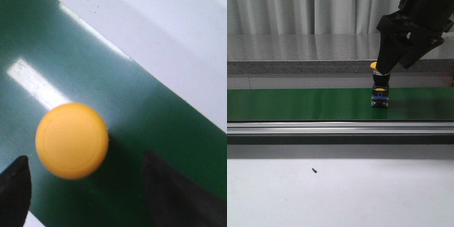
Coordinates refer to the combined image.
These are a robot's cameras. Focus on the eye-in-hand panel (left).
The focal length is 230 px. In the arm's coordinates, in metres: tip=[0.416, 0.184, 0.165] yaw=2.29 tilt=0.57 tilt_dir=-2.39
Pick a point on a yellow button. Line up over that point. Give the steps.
Yellow button: at (72, 140)
Where the gripper would land: (89, 171)
Error right in the image ≈ -0.009 m
Error up in the image ≈ 0.016 m
Image right, in the arm's axes = (cos(yaw), sin(yaw)) = (cos(2.29), sin(2.29)) = (-0.659, 0.752)
Image up, in the arm's axes = (-sin(yaw), cos(yaw)) = (-0.752, -0.659)
Move = error right * image right + error up * image up = -0.009 * (-0.659, 0.752) + 0.016 * (-0.752, -0.659) = (-0.006, -0.017) m
New position = tip + move = (0.416, 0.184) + (-0.006, -0.017) = (0.410, 0.167) m
Length of the move = sqrt((-0.006)^2 + (-0.017)^2) = 0.018 m
Already lined up (within 0.02 m)? 0.018 < 0.02, so yes
